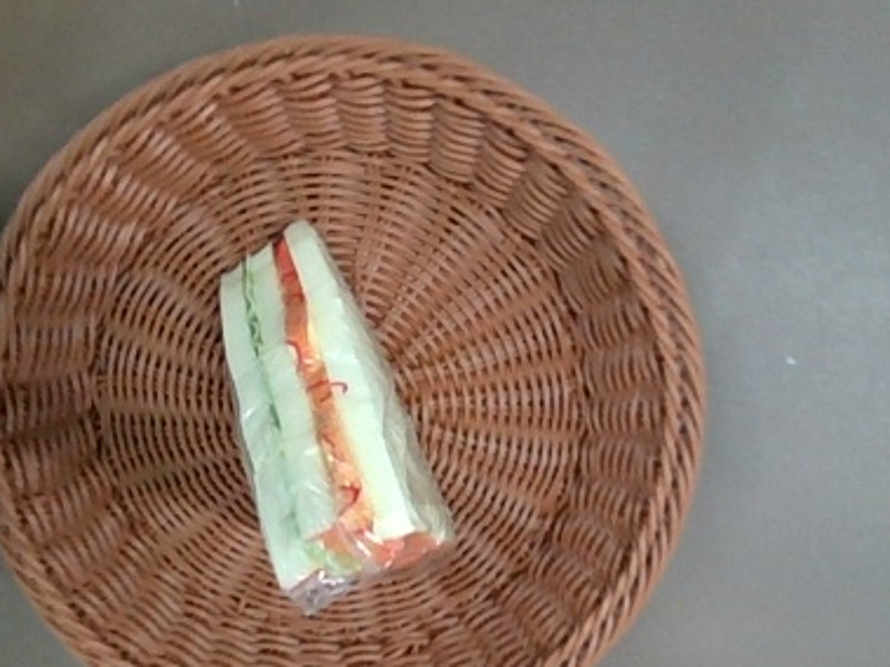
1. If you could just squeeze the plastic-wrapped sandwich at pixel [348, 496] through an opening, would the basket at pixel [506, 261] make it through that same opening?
no
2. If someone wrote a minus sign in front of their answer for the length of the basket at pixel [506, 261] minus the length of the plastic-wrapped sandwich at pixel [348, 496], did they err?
yes
